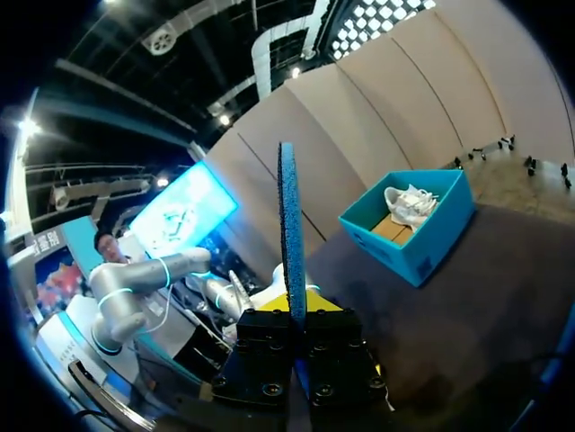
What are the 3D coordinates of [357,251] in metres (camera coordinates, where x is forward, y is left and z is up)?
(0.693, -0.217, -0.114)

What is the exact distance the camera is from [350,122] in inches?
66.67

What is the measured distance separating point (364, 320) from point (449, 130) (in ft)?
7.84

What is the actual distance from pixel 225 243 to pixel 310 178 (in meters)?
1.27

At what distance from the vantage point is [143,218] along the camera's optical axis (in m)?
1.36

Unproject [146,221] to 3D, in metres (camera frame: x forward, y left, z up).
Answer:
(1.379, 1.469, -0.003)

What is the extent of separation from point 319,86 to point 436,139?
1.49 metres

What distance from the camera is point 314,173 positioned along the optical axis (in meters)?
1.78

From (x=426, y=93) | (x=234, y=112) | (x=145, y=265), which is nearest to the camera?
(x=145, y=265)

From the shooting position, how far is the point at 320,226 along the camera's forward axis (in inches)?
78.05

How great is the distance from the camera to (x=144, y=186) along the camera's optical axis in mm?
4376

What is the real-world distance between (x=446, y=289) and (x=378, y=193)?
47.3 centimetres

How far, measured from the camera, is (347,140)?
5.528ft

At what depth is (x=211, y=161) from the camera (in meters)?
1.83

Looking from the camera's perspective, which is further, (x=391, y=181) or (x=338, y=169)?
(x=338, y=169)

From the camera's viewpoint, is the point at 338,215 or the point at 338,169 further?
the point at 338,215

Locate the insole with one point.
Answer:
(287, 234)

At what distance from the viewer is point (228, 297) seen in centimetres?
52.3
